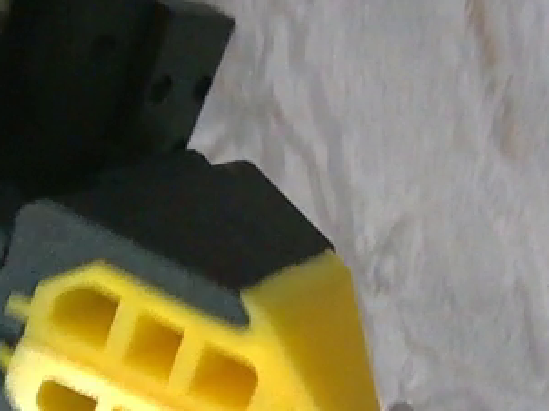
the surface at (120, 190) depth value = 0.121 m
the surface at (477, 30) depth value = 0.374 m
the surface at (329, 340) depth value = 0.120 m
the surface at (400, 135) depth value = 0.382 m
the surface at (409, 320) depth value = 0.348 m
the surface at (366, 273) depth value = 0.369 m
